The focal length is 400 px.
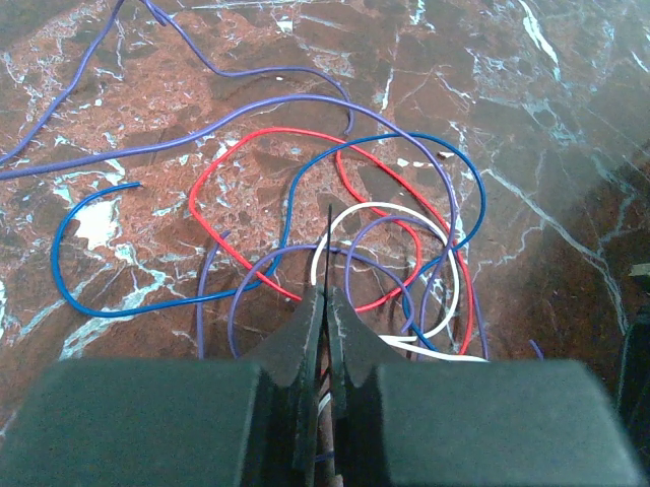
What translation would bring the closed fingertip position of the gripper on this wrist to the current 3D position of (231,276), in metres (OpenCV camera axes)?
(-0.031, -0.006, 0.006)

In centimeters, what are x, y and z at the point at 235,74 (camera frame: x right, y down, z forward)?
(-4.9, -9.1, 21.1)

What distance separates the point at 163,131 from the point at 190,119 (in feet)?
0.049

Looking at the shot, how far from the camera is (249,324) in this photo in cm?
14.9

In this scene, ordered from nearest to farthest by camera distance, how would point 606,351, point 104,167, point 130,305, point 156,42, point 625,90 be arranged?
1. point 130,305
2. point 104,167
3. point 606,351
4. point 156,42
5. point 625,90

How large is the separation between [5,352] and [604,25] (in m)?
0.503

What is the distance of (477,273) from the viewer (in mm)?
189

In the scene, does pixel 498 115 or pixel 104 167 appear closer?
pixel 104 167

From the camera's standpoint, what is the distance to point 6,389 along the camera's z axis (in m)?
0.120

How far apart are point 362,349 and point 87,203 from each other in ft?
0.423

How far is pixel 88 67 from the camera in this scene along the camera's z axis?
18.9cm

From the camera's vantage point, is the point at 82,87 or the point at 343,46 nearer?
the point at 82,87

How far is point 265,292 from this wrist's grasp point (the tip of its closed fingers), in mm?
19

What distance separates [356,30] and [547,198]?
0.161 meters

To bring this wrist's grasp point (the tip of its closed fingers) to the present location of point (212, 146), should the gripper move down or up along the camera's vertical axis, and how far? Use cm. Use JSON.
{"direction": "up", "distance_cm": 6.4}

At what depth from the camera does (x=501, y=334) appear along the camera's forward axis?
176 mm

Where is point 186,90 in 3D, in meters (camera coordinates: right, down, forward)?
(-0.070, -0.077, 0.198)

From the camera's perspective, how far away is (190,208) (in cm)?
16.1

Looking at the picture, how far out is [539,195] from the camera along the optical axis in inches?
8.98

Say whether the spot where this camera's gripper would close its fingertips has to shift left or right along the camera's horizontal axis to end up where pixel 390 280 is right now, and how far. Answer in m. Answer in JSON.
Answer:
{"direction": "right", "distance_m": 0.034}

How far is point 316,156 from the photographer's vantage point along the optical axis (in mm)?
198

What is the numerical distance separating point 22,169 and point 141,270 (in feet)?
0.211

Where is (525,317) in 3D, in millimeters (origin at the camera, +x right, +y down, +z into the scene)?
(93, 34, 184)

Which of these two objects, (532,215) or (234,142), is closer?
(234,142)

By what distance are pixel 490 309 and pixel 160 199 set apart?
0.152 metres

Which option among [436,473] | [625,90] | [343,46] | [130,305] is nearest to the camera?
[436,473]

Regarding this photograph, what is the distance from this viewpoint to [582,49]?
33.6 centimetres
